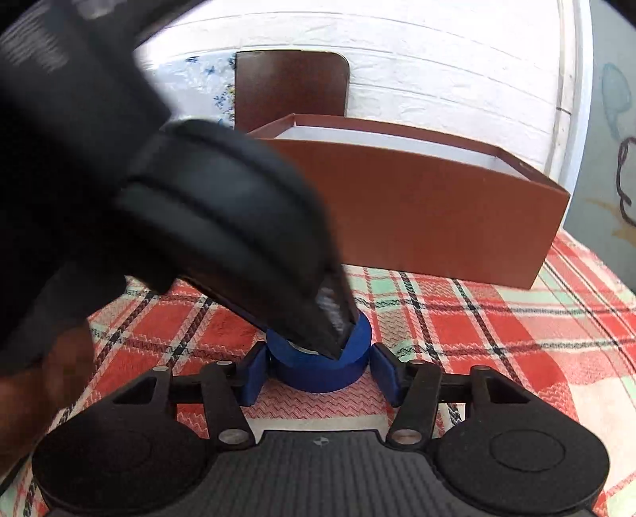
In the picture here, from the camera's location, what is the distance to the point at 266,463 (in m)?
0.048

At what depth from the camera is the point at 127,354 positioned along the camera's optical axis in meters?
0.146

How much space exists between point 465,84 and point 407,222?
450mm

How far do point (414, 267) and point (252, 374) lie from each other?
0.181 metres

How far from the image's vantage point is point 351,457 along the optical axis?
0.166 feet

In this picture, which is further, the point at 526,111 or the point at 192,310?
the point at 526,111

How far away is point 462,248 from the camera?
225 mm

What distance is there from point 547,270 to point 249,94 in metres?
0.540

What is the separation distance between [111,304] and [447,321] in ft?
0.810

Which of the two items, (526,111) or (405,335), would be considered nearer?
(405,335)

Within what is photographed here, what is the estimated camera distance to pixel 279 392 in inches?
5.22

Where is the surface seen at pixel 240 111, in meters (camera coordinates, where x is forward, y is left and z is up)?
(0.466, 0.152, 0.310)

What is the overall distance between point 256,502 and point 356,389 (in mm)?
101

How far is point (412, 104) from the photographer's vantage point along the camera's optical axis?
1.537 feet

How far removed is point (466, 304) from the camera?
210 millimetres

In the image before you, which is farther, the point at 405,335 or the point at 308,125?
the point at 308,125

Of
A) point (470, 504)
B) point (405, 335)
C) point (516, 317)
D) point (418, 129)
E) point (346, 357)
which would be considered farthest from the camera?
point (418, 129)

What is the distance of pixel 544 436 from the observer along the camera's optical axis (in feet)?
0.150

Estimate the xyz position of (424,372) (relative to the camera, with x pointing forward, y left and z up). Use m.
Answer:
(0.088, -0.033, -0.030)

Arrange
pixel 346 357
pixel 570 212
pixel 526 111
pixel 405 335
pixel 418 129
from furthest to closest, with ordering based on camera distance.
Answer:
pixel 570 212 > pixel 526 111 > pixel 418 129 > pixel 405 335 > pixel 346 357

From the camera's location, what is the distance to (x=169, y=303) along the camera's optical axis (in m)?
0.191

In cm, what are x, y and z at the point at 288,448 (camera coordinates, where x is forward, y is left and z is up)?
(5.3, 0.7, -3.5)

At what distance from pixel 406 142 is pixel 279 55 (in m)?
0.299
